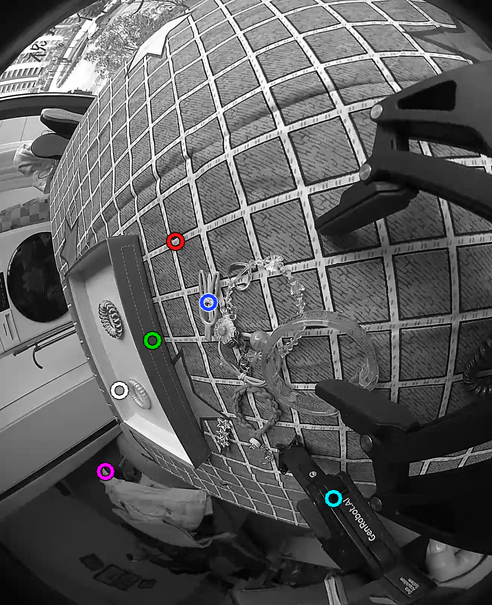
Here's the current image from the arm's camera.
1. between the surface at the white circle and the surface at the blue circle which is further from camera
surface at the white circle
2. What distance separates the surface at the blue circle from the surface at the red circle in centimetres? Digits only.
6.0
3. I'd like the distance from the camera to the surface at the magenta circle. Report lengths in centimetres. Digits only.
79.9
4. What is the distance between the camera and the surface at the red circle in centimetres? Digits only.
18.0
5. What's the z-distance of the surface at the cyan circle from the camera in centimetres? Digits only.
10.3
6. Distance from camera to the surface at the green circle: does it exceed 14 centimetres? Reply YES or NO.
YES.
